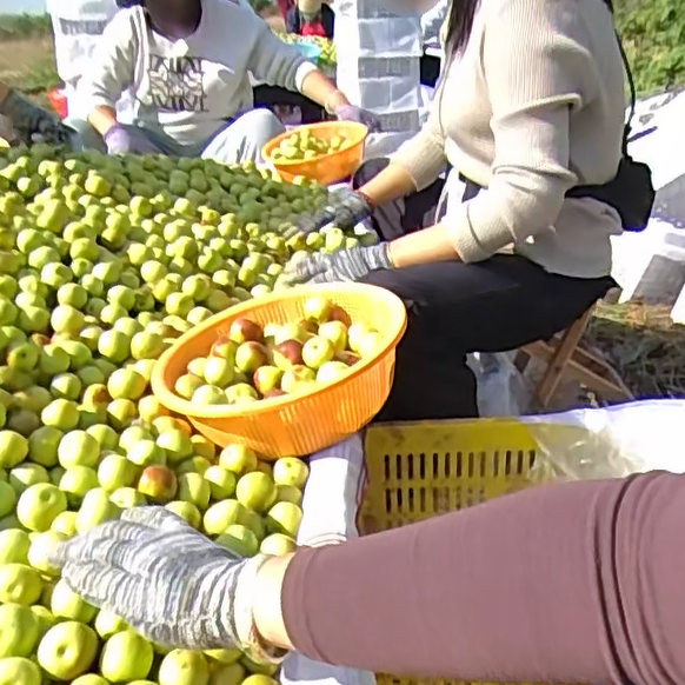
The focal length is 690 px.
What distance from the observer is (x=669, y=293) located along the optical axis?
1.885 metres

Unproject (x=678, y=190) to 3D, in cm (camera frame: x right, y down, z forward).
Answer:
(85.2, -38.6, 175.9)

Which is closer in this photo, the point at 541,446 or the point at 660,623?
the point at 660,623

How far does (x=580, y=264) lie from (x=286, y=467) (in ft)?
2.078

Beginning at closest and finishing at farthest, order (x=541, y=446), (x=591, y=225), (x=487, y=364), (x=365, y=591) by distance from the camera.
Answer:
(x=365, y=591), (x=541, y=446), (x=591, y=225), (x=487, y=364)

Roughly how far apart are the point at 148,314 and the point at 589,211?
636mm

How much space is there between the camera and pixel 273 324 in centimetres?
81.3

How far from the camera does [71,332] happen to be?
77.6 cm

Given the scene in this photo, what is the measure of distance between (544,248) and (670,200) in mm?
971

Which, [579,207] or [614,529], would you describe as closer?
[614,529]

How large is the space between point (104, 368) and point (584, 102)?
0.692 m

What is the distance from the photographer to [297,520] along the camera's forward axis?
60.0 centimetres

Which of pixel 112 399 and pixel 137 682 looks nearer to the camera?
pixel 137 682

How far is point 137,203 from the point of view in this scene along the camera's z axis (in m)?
1.106

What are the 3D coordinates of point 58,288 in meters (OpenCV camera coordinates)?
(-0.350, -0.066, 0.854)

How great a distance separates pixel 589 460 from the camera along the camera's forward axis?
0.923 meters

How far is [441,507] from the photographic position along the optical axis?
3.248ft

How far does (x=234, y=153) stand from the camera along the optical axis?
213.8cm

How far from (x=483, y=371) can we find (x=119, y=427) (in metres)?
0.656

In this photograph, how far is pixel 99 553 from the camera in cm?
45.7

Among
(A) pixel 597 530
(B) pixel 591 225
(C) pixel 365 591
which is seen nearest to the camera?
(A) pixel 597 530

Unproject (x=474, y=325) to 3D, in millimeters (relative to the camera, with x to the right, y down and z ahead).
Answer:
(184, -24, 965)

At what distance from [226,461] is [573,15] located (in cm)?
69.8
